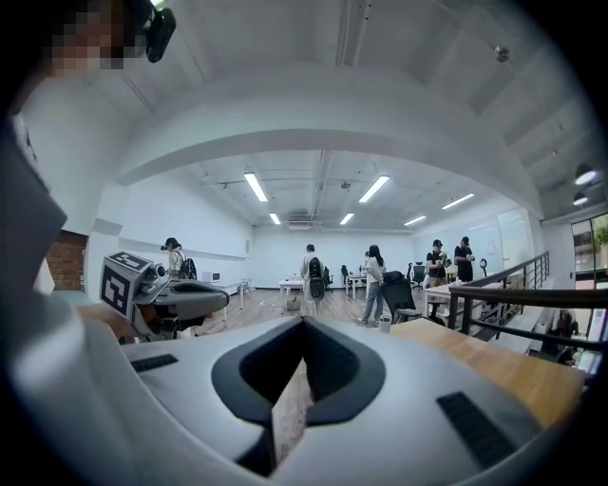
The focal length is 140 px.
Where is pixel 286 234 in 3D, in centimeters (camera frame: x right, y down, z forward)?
(-71.8, -37.5, 619.0)

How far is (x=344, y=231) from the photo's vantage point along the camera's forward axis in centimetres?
600.5

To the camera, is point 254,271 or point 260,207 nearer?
point 260,207

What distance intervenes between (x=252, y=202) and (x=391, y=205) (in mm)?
5467

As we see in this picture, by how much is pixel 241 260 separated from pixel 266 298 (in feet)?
6.174

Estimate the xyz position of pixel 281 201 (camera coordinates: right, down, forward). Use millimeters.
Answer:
(-742, -1468, 4857)

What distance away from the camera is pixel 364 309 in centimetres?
336.5

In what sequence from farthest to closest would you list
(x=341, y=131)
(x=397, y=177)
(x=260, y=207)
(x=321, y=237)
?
(x=321, y=237), (x=260, y=207), (x=397, y=177), (x=341, y=131)

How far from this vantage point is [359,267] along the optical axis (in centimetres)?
582.3

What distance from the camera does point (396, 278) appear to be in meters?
1.759

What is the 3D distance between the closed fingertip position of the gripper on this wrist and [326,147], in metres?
1.240

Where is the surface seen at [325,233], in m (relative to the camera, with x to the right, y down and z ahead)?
(0.968, -0.450, 6.056)

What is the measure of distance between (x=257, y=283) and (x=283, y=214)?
3241 mm

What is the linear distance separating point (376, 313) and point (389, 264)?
12.784 ft

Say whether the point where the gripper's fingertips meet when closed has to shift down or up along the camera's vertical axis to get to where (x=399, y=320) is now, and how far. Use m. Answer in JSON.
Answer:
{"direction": "down", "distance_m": 0.815}

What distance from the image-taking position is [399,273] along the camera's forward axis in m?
1.795

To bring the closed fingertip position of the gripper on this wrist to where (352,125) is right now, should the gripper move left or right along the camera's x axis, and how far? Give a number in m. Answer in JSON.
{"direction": "right", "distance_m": 0.387}

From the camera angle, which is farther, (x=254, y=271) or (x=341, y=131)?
(x=254, y=271)

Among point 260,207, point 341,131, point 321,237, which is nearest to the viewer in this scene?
point 341,131

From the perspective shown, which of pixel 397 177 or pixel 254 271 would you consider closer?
pixel 397 177

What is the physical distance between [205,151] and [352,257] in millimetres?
5921

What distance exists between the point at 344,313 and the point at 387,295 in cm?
195.3

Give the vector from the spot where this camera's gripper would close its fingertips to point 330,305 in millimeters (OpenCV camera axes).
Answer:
(807, 1759, 3845)

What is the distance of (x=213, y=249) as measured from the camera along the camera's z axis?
3581 millimetres

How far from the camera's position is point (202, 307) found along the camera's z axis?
0.159 metres

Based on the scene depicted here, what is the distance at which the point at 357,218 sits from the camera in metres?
5.984

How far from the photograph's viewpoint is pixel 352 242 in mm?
5930
